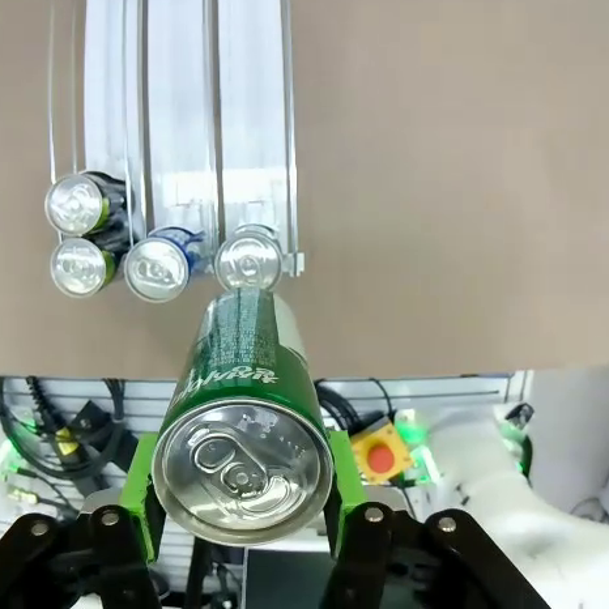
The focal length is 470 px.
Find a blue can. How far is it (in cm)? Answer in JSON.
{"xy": [162, 262], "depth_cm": 36.1}
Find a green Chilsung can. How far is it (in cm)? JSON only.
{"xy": [243, 471], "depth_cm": 11.4}
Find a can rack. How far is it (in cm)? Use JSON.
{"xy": [179, 65], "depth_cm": 44.4}
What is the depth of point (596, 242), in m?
0.475
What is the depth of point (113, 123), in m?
0.461
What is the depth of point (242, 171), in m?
0.469
